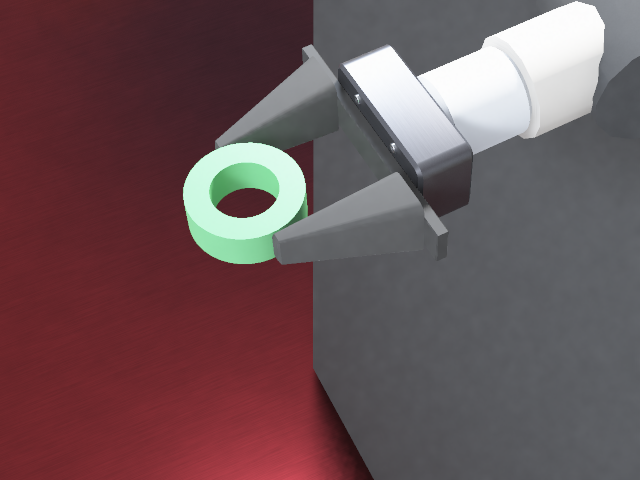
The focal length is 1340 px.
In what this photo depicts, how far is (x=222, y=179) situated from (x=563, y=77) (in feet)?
0.545

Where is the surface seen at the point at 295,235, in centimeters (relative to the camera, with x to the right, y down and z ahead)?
(-1.1, -0.2, 58.7)

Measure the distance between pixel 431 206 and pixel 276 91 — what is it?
9.2 centimetres

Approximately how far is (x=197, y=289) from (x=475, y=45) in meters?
1.006

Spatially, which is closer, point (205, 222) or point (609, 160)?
point (205, 222)

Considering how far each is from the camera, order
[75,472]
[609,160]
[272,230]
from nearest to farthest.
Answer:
1. [272,230]
2. [609,160]
3. [75,472]

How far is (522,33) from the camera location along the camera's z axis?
0.632 metres

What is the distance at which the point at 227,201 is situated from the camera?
79.04 inches

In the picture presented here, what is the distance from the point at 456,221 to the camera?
113.6 centimetres

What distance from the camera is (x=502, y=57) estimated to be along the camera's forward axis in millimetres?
628

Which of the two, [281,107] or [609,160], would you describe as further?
[609,160]

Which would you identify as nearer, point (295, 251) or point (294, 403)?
point (295, 251)

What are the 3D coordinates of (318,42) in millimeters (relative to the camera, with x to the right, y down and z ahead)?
(-1, -193, 1309)

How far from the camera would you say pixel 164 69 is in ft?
7.101

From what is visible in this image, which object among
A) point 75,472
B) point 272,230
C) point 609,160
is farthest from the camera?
point 75,472

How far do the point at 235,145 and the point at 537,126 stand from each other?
14.4cm

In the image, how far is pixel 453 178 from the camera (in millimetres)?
605

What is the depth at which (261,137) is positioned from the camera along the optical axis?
0.628 meters

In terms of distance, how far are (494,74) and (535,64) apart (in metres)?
0.020

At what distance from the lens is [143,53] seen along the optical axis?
7.168 ft

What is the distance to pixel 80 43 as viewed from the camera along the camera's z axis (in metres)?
2.197

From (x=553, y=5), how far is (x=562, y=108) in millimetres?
62

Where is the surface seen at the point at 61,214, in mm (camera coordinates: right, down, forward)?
(-385, -38, 1992)
